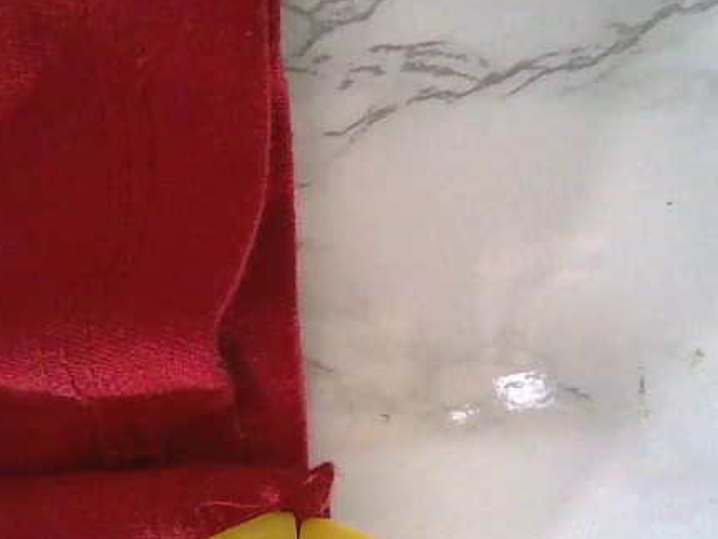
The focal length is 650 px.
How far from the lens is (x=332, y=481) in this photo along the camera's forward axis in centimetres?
10.9

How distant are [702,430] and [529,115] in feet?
0.200

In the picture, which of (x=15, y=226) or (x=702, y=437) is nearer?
(x=15, y=226)

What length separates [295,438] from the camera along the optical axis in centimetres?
10.5

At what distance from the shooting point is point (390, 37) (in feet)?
0.306

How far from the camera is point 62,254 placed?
0.094 meters

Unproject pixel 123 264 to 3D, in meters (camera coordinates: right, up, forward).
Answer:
(-0.035, 0.001, 0.094)

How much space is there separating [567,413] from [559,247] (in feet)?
0.094

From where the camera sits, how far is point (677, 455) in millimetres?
114

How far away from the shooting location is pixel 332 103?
9.5 centimetres

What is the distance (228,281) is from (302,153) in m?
0.022

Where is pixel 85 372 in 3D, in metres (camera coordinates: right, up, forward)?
(-0.041, -0.015, 0.093)

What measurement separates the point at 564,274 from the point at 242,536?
0.202 ft

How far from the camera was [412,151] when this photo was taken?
9.8 centimetres

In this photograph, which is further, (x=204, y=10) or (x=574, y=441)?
(x=574, y=441)

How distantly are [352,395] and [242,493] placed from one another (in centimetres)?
2.4

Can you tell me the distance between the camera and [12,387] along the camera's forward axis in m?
0.095

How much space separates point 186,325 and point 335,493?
0.042 m

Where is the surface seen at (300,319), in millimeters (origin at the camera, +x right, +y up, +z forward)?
(-9, -8, 104)

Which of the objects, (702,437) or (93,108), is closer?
(93,108)

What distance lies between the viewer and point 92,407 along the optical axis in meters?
0.100
